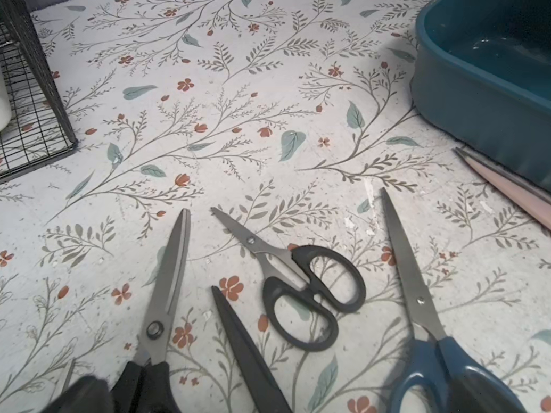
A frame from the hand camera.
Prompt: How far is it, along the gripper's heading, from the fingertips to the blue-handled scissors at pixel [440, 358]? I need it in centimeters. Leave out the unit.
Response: 6.6

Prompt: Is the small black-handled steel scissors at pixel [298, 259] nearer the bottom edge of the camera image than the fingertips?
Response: no

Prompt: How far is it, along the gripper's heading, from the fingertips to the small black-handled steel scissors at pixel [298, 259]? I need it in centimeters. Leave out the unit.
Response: 12.2

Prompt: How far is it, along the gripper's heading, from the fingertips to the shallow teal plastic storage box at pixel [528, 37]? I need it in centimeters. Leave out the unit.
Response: 28.8

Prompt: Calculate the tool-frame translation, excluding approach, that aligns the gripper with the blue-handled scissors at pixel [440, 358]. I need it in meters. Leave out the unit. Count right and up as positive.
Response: +0.086, -0.069

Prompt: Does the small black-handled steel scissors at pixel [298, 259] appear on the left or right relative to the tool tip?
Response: right

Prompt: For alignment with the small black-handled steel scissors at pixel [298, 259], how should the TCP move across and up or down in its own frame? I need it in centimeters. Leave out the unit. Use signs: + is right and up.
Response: +1.5, -5.3

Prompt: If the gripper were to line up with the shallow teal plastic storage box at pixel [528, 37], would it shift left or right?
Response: right

